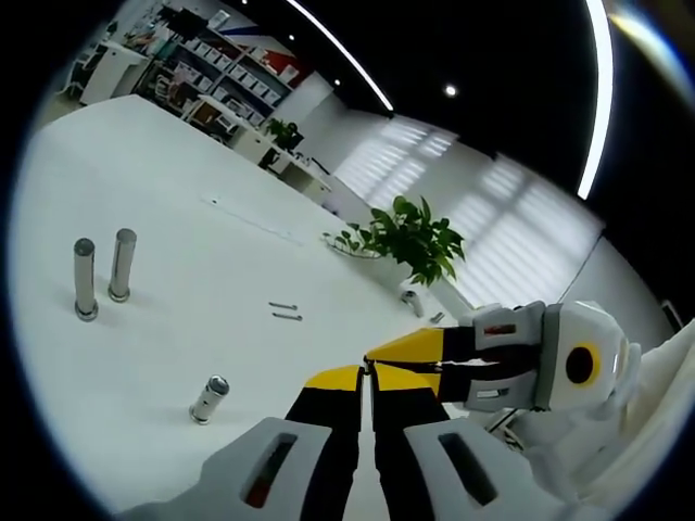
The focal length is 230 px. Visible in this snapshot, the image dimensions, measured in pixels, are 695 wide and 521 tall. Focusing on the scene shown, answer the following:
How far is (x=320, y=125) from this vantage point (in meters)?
4.69

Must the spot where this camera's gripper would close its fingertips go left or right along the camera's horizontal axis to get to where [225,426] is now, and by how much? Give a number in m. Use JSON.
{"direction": "left", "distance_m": 0.112}

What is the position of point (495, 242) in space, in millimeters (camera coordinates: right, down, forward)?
(1451, -240, 2217)

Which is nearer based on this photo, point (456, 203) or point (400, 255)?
point (400, 255)

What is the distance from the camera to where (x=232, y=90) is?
3.05m

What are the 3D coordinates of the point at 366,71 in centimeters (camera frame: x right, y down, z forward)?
(5.2, -325.1, 284.4)

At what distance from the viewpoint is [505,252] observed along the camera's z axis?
83.57 inches

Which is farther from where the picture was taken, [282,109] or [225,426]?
[282,109]

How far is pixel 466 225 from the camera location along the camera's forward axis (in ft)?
8.11

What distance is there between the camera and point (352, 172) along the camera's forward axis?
3878 millimetres

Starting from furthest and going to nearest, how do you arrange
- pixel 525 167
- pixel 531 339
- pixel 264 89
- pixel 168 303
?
1. pixel 264 89
2. pixel 525 167
3. pixel 168 303
4. pixel 531 339

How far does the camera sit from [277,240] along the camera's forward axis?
0.48 meters

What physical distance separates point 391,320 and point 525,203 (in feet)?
8.15

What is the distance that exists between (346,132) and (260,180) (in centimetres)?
452.3

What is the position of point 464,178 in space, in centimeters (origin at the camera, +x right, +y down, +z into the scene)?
(132.2, -112.7, 266.0)

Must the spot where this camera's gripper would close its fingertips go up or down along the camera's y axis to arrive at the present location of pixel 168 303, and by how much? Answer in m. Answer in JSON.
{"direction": "up", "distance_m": 0.020}

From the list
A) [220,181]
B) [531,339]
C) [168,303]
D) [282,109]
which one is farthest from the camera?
[282,109]

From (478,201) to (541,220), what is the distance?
82.3cm

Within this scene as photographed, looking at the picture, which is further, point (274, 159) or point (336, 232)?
point (274, 159)

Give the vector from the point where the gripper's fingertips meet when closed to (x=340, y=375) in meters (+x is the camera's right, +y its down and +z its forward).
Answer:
(-0.014, -0.008, -0.019)

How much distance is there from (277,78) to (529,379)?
548.0 cm

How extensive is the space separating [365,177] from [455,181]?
1547 mm

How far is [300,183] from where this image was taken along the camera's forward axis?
3.19 meters

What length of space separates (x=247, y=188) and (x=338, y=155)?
421.3 centimetres

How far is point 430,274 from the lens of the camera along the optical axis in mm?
889

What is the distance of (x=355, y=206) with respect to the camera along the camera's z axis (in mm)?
3539

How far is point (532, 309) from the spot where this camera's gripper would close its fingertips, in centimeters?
11.7
